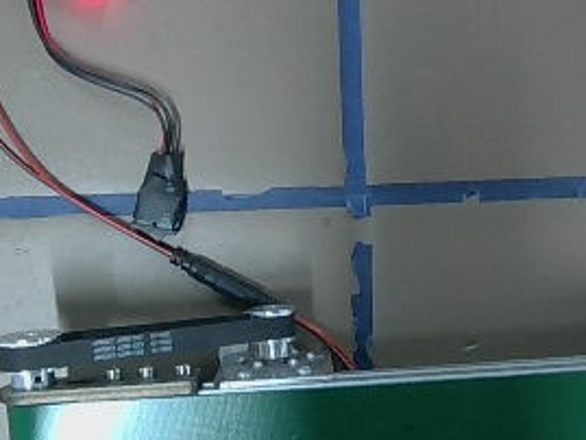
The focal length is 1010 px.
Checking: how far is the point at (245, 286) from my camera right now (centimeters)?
46.8
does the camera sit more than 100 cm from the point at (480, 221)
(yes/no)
No
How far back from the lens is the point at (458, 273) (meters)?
0.473
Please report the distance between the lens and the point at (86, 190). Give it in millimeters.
468
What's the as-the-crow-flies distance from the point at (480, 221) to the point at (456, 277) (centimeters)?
2.9
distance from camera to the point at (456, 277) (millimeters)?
473
